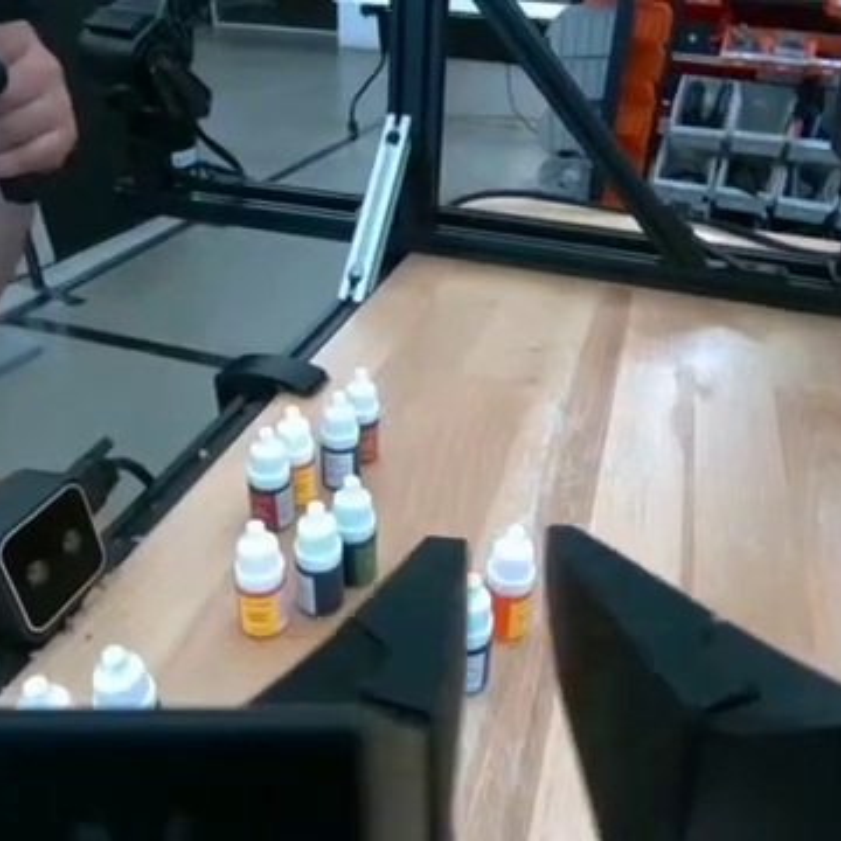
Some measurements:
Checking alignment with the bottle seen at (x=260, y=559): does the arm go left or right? left
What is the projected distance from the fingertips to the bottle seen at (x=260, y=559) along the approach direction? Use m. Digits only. 0.140
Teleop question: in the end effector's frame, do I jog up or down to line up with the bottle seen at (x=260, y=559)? down
